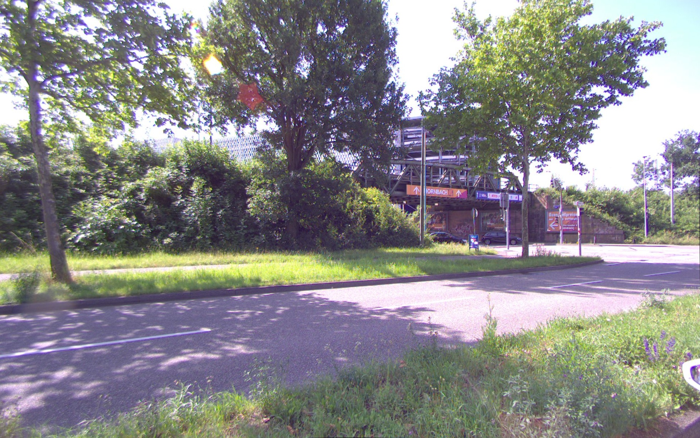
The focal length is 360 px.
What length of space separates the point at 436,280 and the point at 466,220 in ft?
141

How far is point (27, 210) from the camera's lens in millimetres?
17540

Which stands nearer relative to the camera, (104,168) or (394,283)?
(394,283)

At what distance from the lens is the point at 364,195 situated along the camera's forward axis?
2859 cm

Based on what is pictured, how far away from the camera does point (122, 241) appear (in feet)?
57.1

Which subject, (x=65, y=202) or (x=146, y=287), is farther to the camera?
(x=65, y=202)

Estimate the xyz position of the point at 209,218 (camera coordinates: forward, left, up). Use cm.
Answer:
(2156, 857, 17)

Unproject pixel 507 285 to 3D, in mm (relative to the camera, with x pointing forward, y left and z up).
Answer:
(9963, -4298, -1695)

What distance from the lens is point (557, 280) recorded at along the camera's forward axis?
35.9ft

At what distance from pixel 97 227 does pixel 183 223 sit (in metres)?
4.19

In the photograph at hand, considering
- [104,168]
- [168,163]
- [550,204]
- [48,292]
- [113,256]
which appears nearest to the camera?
[48,292]

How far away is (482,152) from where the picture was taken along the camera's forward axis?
20.9 m

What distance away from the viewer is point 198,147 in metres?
23.5

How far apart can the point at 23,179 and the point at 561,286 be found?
23900mm

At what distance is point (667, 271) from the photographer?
12.9m

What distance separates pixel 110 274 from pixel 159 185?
1439cm

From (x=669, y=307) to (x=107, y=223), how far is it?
20.6 m

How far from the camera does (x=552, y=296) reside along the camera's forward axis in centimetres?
820

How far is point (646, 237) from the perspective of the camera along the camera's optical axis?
43193 mm

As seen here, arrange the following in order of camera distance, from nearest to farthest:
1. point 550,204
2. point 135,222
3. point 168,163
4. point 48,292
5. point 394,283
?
1. point 48,292
2. point 394,283
3. point 135,222
4. point 168,163
5. point 550,204

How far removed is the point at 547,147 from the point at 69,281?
2220 centimetres

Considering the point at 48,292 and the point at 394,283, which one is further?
the point at 394,283

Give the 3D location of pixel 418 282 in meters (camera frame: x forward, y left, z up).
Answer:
(10.74, -1.97, -1.74)
